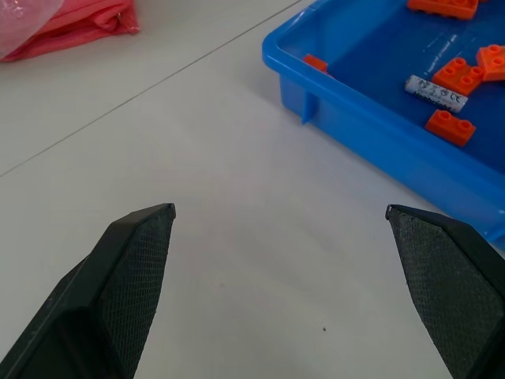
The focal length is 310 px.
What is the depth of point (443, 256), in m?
0.073
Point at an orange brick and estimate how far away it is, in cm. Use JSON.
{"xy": [447, 126], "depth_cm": 22.5}
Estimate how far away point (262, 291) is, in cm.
17.5
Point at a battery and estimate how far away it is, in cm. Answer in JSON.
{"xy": [444, 98], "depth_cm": 23.7}
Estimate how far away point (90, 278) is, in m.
0.061
